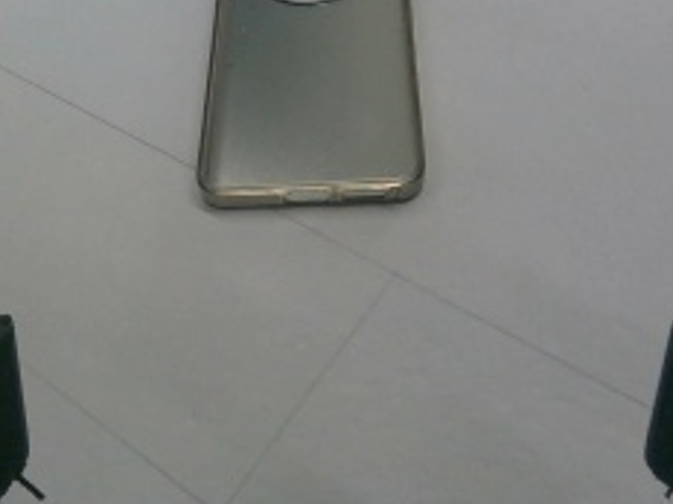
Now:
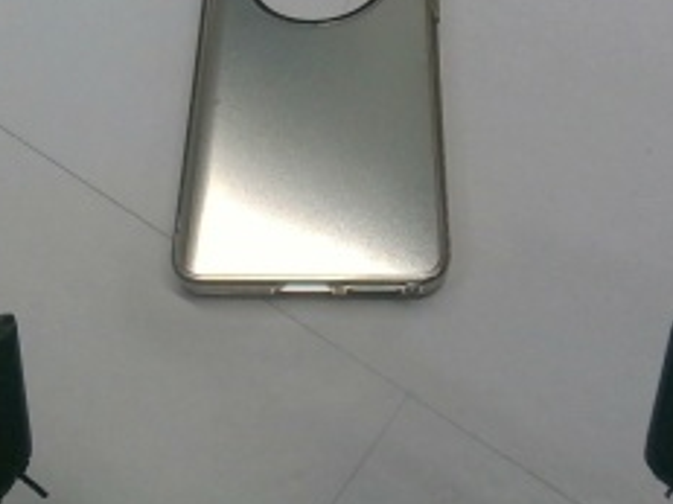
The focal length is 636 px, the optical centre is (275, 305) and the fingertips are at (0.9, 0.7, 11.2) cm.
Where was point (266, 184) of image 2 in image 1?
[272, 123]
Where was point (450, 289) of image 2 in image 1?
[426, 195]
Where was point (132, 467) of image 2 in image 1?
[164, 340]
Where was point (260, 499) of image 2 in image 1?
[272, 358]
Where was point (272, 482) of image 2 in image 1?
[282, 345]
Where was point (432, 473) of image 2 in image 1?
[416, 332]
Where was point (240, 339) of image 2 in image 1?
[254, 238]
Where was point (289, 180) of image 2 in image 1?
[290, 119]
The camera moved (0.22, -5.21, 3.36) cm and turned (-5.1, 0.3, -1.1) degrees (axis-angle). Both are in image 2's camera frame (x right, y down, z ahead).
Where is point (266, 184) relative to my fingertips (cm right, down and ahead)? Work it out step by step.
Same point in image 1: (272, 123)
Lens distortion: small
Corrected for the turn = (272, 123) rotated by (5.1, -0.3, 1.1) degrees = (273, 60)
Disparity in y = 60 - 184 = -124 px
Pixels from centre = 60 - 305 = -245 px
Depth = (focal length * move down - pixels from centre * move ahead) / disparity = (636 * (-5.21) - (-245) * 3.36) / (-124) = (-3313.56 - (-823.2)) / (-124) = -2490.36 / (-124) = 20.1 cm
Right of the camera = (x - centre x) * depth / focal length = (266 - 275) * 20.1 / 636 = -0.3 cm
Down from the camera = (y - centre y) * depth / focal length = (184 - 305) * 20.1 / 636 = -3.8 cm
From the fingertips = (right, down, depth) - fingertips = (-0.3, -3.8, 20.1) - (0.9, 0.7, 11.2) = (-1.2, -4.5, 8.9) cm
Would the fingertips close on that exact spot? no
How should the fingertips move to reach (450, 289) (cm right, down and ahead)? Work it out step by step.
Same point in image 1: (426, 195)
Lens distortion: small
Corrected for the turn = (426, 195) rotated by (5.1, -0.3, 1.1) degrees = (428, 139)
Disparity in y = 139 - 289 = -150 px
Pixels from centre = 139 - 305 = -166 px
Depth = (focal length * move down - pixels from centre * move ahead) / disparity = (636 * (-5.21) - (-166) * 3.36) / (-150) = (-3313.56 - (-557.76)) / (-150) = -2755.8 / (-150) = 18.4 cm
Right of the camera = (x - centre x) * depth / focal length = (450 - 275) * 18.4 / 636 = 5.1 cm
Down from the camera = (y - centre y) * depth / focal length = (289 - 305) * 18.4 / 636 = -0.5 cm
From the fingertips = (right, down, depth) - fingertips = (5.1, -0.5, 18.4) - (0.9, 0.7, 11.2) = (4.2, -1.2, 7.2) cm
Would the fingertips close on that exact spot? no
